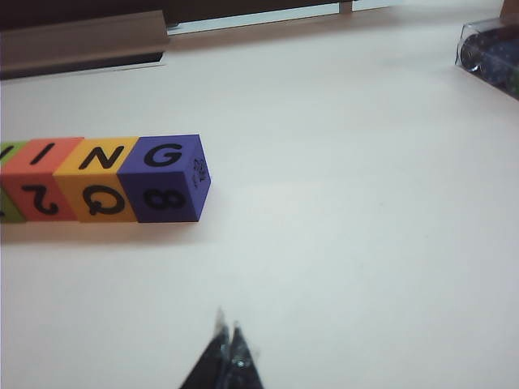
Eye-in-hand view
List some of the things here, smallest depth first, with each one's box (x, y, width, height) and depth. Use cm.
purple letter block: [118, 135, 93, 88], 27.1 cm
yellow letter block: [54, 137, 85, 85], 27.7 cm
clear plastic box: [456, 15, 63, 85], 42.1 cm

